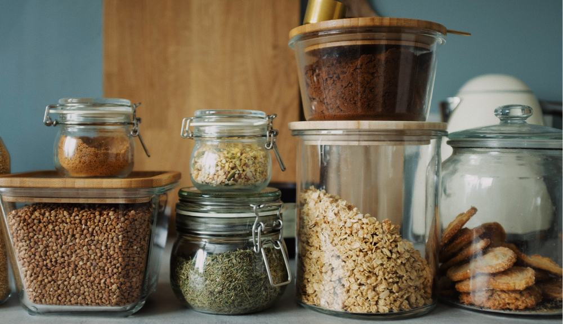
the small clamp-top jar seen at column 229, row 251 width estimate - 10.9 centimeters
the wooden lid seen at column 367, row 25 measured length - 14.4 centimeters
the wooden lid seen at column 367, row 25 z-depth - 58.6 centimeters
